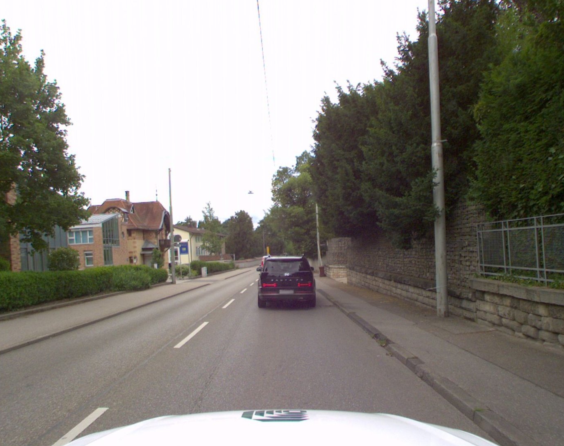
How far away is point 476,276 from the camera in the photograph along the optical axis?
26.4 feet

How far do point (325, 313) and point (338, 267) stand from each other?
18.4 metres

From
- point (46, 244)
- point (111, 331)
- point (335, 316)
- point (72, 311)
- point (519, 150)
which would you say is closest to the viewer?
point (519, 150)

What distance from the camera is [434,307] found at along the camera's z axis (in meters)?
10.0

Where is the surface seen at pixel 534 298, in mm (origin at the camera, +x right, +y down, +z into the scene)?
(3732, 1129, 5977)

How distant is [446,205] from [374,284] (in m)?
7.49

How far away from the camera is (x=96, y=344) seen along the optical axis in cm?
749

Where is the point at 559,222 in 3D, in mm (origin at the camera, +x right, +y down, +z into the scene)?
(3842, 20, 5712)

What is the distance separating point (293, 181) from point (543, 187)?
128 feet

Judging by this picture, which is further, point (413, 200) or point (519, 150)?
point (413, 200)

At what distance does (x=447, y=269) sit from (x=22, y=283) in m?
13.4

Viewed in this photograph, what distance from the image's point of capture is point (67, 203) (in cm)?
1520

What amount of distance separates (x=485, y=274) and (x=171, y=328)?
6754 millimetres

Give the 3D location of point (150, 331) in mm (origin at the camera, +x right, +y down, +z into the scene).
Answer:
(-3027, 2444, 8789)

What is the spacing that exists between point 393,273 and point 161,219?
48.3 metres

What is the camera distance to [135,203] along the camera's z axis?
5957 cm

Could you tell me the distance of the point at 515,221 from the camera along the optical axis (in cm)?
715

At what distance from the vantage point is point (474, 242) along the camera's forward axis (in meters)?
8.36

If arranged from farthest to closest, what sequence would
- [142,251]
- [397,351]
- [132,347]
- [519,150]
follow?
[142,251] → [132,347] → [519,150] → [397,351]

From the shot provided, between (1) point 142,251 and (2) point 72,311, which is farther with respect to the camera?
(1) point 142,251

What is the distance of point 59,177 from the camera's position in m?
15.8

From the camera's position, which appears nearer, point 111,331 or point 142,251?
point 111,331

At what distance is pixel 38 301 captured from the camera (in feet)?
46.8
